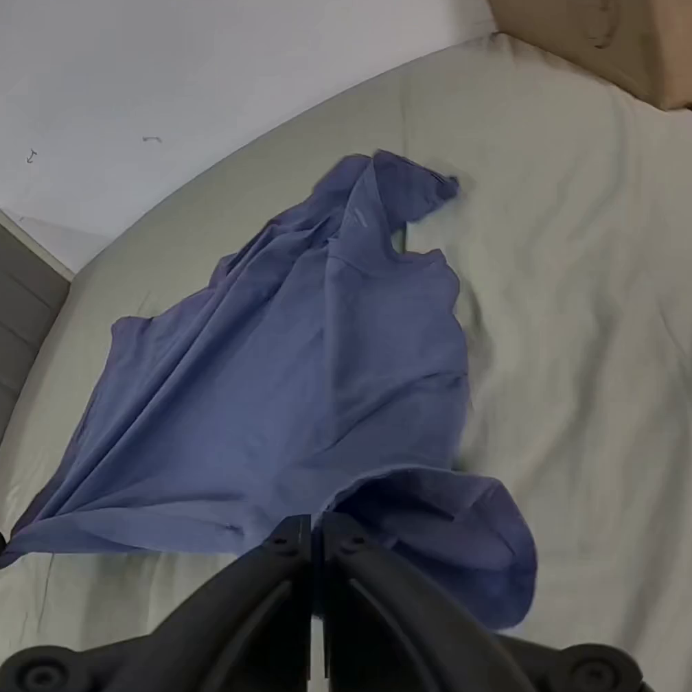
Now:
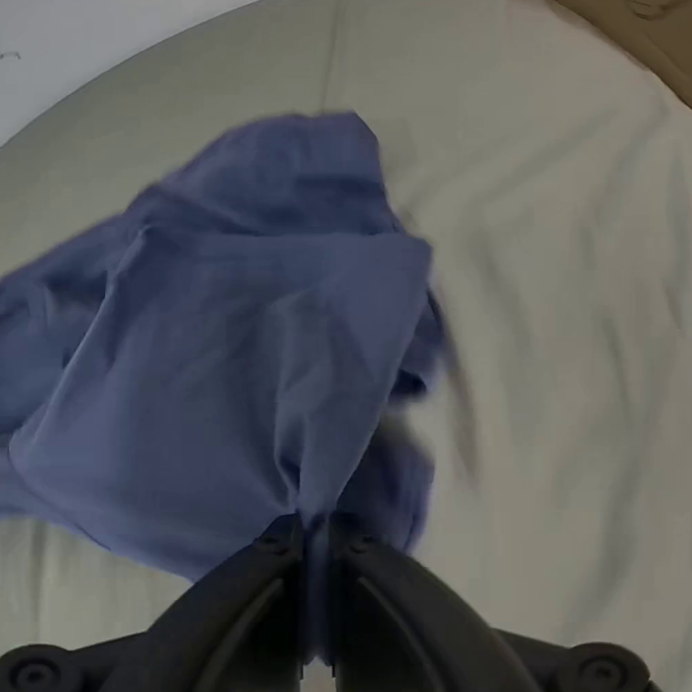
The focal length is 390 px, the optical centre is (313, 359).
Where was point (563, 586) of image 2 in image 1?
[569, 348]
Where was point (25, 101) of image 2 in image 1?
[166, 178]
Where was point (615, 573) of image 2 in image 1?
[602, 340]
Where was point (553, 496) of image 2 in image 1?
[551, 305]
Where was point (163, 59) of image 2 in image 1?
[282, 142]
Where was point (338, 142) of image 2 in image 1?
[415, 171]
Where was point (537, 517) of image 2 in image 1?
[544, 316]
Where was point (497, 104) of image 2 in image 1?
[506, 138]
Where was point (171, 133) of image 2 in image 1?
[307, 186]
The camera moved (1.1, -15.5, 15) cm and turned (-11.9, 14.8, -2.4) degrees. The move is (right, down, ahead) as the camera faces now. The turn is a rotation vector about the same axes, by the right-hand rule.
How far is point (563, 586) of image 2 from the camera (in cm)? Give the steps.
Same point in image 1: (569, 348)
Lens distortion: too large to triangulate
Depth by eye ~ 12.8 cm
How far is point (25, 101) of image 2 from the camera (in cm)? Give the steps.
Same point in image 1: (166, 178)
Lens distortion: too large to triangulate
Depth by eye ~ 56.9 cm
